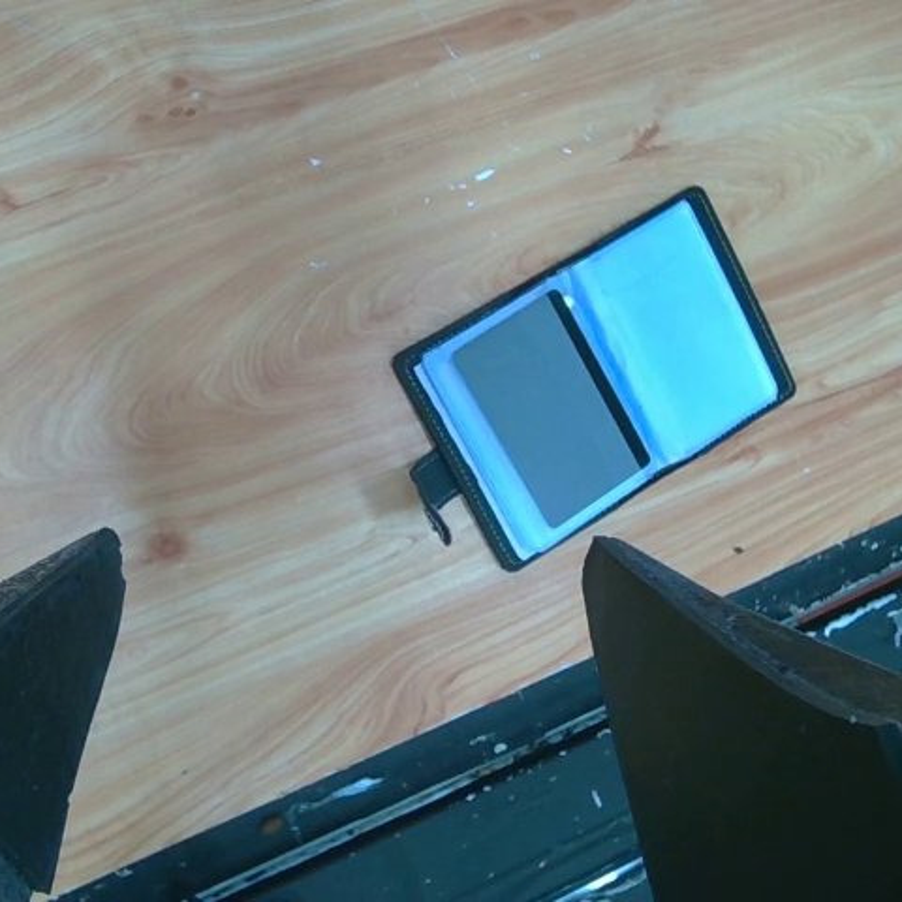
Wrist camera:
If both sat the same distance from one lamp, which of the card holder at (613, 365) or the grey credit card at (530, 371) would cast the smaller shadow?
The grey credit card
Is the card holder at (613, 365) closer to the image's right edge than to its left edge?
Yes
